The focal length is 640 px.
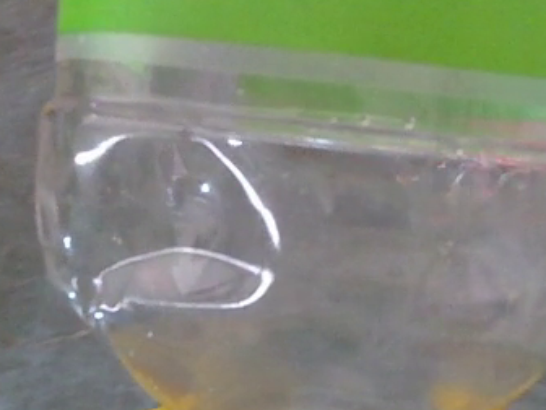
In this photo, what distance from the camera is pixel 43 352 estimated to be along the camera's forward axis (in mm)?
335

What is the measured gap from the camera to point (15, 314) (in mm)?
354

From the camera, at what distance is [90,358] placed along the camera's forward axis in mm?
321

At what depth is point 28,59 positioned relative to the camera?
443 millimetres

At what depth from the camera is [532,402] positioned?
22.6 centimetres

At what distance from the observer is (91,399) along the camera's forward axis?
0.311 m

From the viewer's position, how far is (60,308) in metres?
0.342

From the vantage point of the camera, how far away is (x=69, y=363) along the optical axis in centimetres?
32.5
